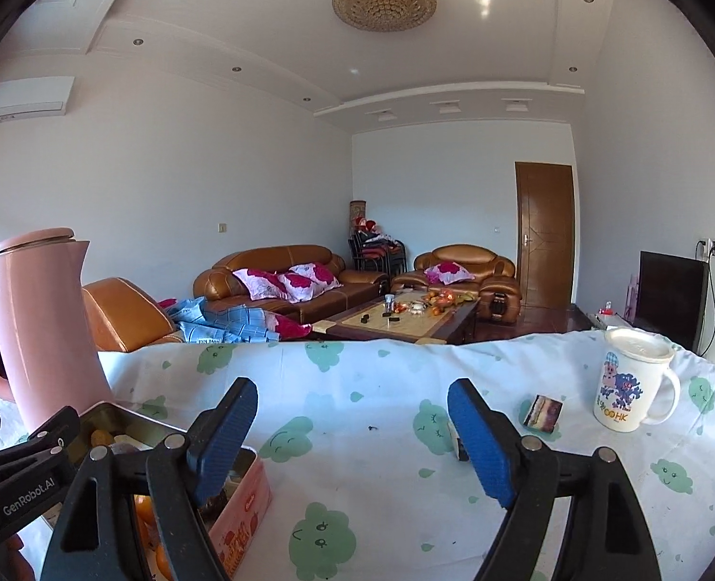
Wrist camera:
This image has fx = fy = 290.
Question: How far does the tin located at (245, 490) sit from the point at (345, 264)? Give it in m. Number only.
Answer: 3.99

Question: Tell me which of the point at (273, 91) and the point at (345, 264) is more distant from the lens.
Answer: point at (345, 264)

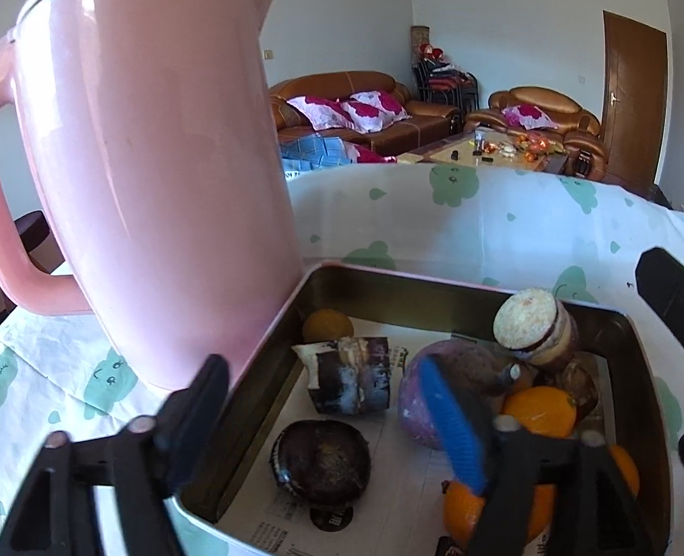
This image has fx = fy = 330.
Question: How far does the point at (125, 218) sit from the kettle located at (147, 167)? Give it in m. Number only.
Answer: 0.02

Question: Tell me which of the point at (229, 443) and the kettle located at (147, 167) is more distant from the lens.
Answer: point at (229, 443)

